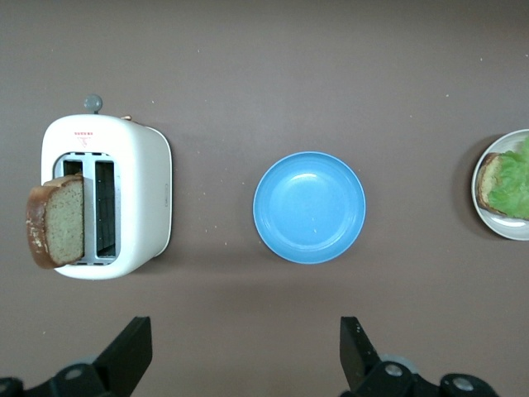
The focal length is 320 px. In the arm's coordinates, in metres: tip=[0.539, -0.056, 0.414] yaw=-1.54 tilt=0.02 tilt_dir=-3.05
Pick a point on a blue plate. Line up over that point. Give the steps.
Blue plate: pixel (309, 200)
Going straight down, the gripper lands at: (261, 211)
Error right in the image ≈ 0.087 m
Error up in the image ≈ 0.017 m
Image right, in the arm's axes = (cos(yaw), sin(yaw)) = (cos(-1.54), sin(-1.54)) = (0.031, -1.000)
Image up, in the arm's axes = (-sin(yaw), cos(yaw)) = (1.000, 0.031)
Move = error right · image right + error up · image up = 0.087 · (0.031, -1.000) + 0.017 · (1.000, 0.031) = (0.020, -0.086) m
Goal = tip + move = (0.539, -0.056) + (0.020, -0.086) = (0.559, -0.142) m
Length of the move = √(0.020² + (-0.086)²) = 0.088 m
Lined up to begin with (within 0.02 m)? 0.088 ≥ 0.02, so no
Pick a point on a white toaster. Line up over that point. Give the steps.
White toaster: pixel (121, 156)
Going straight down, the gripper lands at: (261, 211)
Error right in the image ≈ -0.178 m
Error up in the image ≈ 0.098 m
Image right, in the arm's axes = (cos(yaw), sin(yaw)) = (cos(-1.54), sin(-1.54)) = (0.031, -1.000)
Image up, in the arm's axes = (-sin(yaw), cos(yaw)) = (1.000, 0.031)
Move = error right · image right + error up · image up = -0.178 · (0.031, -1.000) + 0.098 · (1.000, 0.031) = (0.092, 0.181) m
Goal = tip + move = (0.539, -0.056) + (0.092, 0.181) = (0.631, 0.125) m
Length of the move = √(0.092² + 0.181²) = 0.203 m
Lined up to begin with (within 0.02 m)? 0.203 ≥ 0.02, so no
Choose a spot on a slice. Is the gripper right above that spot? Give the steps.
Slice: pixel (55, 203)
Going straight down, the gripper lands at: (261, 211)
Error right in the image ≈ -0.233 m
Error up in the image ≈ 0.044 m
Image right, in the arm's axes = (cos(yaw), sin(yaw)) = (cos(-1.54), sin(-1.54)) = (0.031, -1.000)
Image up, in the arm's axes = (-sin(yaw), cos(yaw)) = (1.000, 0.031)
Move = error right · image right + error up · image up = -0.233 · (0.031, -1.000) + 0.044 · (1.000, 0.031) = (0.037, 0.234) m
Goal = tip + move = (0.539, -0.056) + (0.037, 0.234) = (0.576, 0.178) m
Length of the move = √(0.037² + 0.234²) = 0.237 m
Lined up (within 0.02 m)? 0.237 ≥ 0.02, so no
